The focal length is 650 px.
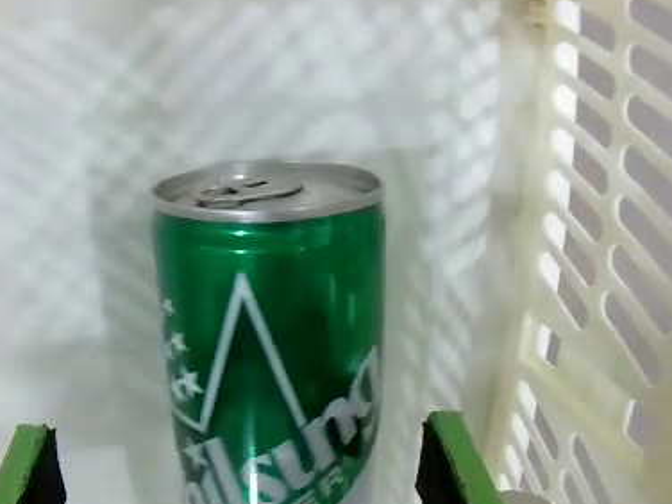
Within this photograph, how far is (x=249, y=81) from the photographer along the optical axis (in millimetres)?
161

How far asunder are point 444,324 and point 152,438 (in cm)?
9.5

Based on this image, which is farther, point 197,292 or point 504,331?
point 504,331

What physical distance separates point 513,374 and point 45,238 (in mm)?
147

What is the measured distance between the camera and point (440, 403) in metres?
0.205

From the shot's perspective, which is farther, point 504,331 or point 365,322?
point 504,331

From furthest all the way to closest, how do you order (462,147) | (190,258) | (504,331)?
(504,331) → (462,147) → (190,258)

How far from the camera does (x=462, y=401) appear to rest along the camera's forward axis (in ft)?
0.679

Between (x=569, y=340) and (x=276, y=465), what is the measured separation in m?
0.092

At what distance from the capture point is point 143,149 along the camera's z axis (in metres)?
0.160

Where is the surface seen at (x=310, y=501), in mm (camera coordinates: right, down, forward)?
(-5, 55, 138)

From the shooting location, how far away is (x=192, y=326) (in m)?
0.128

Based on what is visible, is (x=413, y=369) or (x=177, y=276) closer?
(x=177, y=276)

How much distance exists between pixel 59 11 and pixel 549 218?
0.143 m

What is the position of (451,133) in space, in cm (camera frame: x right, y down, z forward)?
(3.3, -3.3, 17.8)

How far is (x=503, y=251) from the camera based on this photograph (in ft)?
0.635

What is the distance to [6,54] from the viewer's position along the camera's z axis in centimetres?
14.4

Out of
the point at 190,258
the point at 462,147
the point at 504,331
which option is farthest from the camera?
the point at 504,331

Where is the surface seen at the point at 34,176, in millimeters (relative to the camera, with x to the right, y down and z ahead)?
(-78, -20, 155)

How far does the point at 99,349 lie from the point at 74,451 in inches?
1.47

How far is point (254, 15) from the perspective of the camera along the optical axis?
15.7 cm

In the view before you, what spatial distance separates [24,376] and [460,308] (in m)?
0.132

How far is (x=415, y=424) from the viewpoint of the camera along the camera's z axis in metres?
0.206
